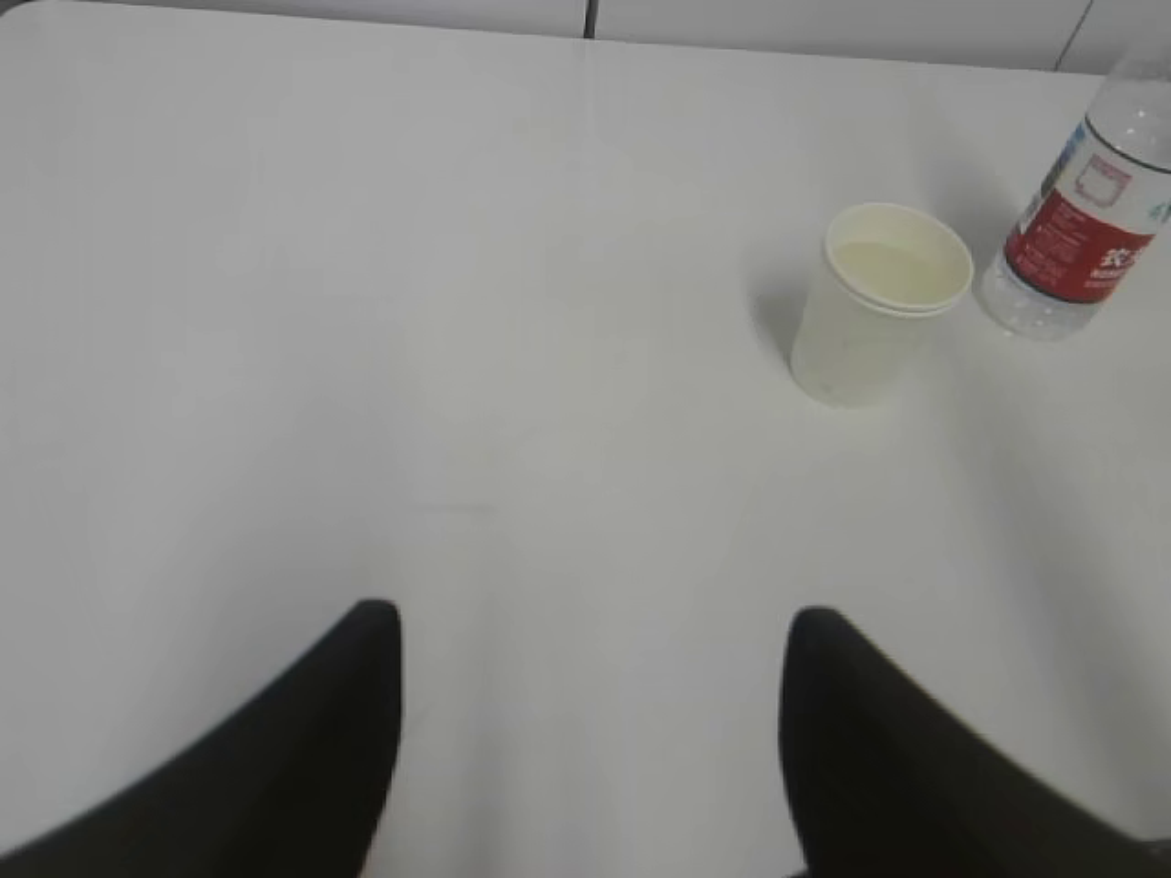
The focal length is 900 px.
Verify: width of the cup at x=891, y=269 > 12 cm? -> no
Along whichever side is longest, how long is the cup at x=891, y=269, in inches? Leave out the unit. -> 3.9
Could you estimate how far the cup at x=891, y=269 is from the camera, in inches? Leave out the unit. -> 16.3
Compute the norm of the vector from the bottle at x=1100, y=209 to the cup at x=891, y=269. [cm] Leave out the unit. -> 10.8
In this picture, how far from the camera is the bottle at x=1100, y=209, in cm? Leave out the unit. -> 42.8
